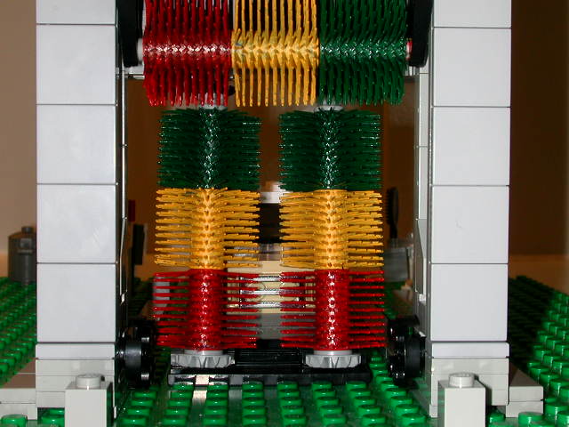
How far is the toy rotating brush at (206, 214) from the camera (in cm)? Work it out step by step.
Edge pixels: (209, 108), (205, 351)
True span parallel to the image plane ≈ 6.0 cm
Span in pixels = sqrt((209 - 205)^2 + (351 - 108)^2) = 243 px
Focal length ≈ 1050 px
Distance from the camera = focal length * true span / span in pixels = 1050 * 6.0 / 243 = 25.9 cm
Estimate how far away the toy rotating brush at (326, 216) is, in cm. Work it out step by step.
Edge pixels: (329, 110), (332, 350)
True span parallel to the image plane ≈ 6.0 cm
Span in pixels = sqrt((332 - 329)^2 + (350 - 110)^2) = 240 px
Distance from the camera = focal length * true span / span in pixels = 1050 * 6.0 / 240 = 26.2 cm
